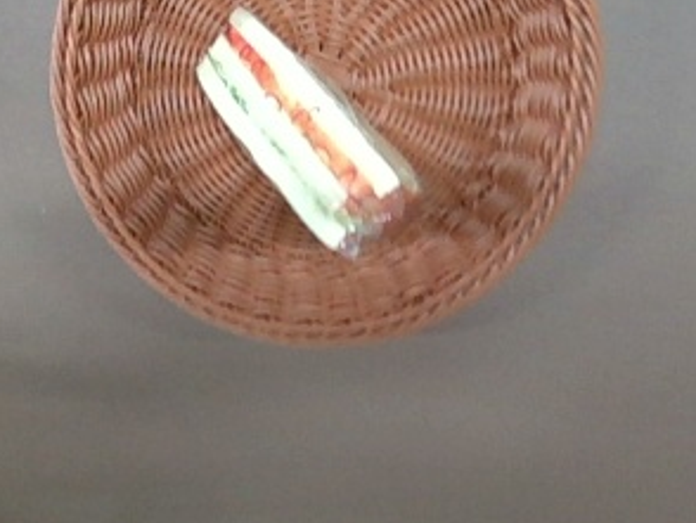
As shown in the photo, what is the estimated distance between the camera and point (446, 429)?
2.036 feet

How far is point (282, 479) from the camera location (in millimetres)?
628

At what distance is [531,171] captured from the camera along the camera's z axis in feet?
1.730

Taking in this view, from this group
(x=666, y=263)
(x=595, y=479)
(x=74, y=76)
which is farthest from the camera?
(x=595, y=479)

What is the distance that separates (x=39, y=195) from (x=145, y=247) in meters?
0.091

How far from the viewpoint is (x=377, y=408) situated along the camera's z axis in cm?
61.4

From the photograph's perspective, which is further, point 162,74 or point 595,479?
point 595,479

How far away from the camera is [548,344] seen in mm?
605

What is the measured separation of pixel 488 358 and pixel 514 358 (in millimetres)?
17

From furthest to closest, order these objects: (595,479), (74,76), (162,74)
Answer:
(595,479) → (162,74) → (74,76)

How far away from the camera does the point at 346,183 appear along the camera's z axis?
0.451 m

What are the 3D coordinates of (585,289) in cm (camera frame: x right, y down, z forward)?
(14.8, 1.9, 59.5)

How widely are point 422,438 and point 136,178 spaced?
0.257 metres

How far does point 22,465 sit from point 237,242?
22.9cm

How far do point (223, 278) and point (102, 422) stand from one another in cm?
15.0

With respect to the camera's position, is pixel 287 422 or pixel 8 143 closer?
pixel 8 143

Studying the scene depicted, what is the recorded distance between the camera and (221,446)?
61.9 centimetres

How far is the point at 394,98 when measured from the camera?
0.541m

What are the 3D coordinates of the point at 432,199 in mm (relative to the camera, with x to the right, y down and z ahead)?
(49, -36, 558)

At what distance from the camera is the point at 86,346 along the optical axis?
59.6cm

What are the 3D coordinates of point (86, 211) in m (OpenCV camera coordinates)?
(-0.166, -0.031, 0.570)

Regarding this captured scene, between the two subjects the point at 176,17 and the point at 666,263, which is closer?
the point at 176,17

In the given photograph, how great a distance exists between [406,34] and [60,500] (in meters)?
0.392
